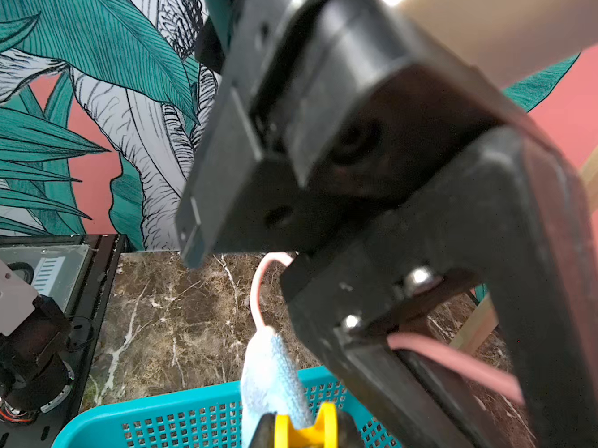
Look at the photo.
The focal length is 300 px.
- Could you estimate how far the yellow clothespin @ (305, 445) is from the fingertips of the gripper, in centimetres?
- Roughly 1.2 cm
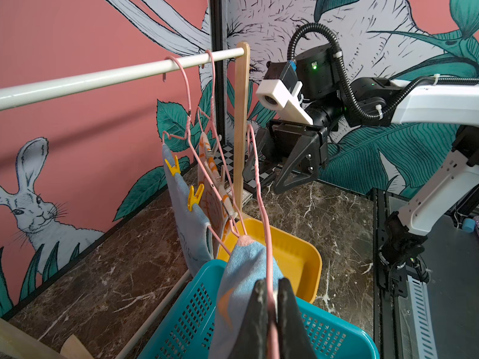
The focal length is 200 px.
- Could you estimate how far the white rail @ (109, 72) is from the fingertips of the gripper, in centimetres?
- Roughly 25.0 cm
